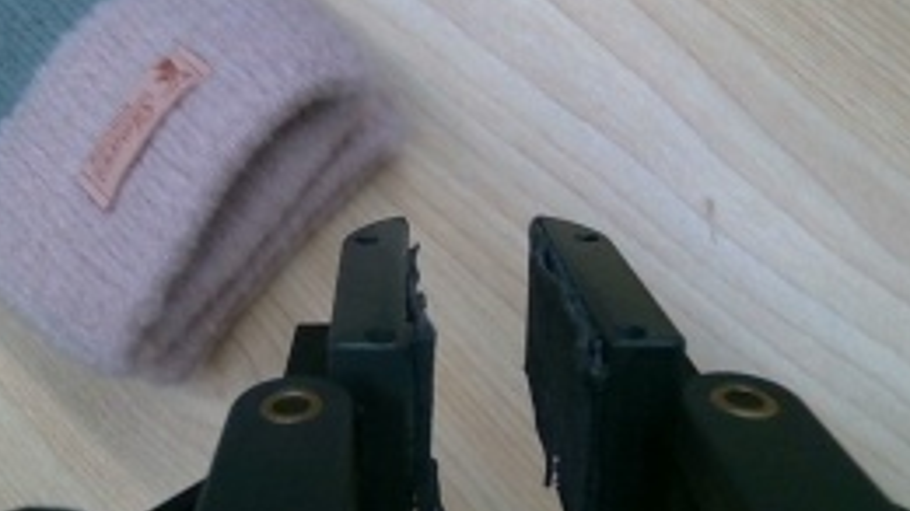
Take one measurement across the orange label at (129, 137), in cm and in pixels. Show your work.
Actual size ~ 3.1 cm
Edges: (88, 193), (190, 55)
Size in pixels = sqrt((190 - 88)**2 + (193 - 55)**2) = 172 px
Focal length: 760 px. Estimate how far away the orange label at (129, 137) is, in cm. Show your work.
Distance from the camera = focal length * actual size / size in pixels = 760 * 3.1 / 172 = 13.7 cm
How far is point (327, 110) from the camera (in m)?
0.15
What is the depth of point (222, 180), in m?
0.13
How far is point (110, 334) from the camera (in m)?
0.13
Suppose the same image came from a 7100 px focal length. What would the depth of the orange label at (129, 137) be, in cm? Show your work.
Distance from the camera = focal length * actual size / size in pixels = 7100 * 3.1 / 172 = 128.0 cm
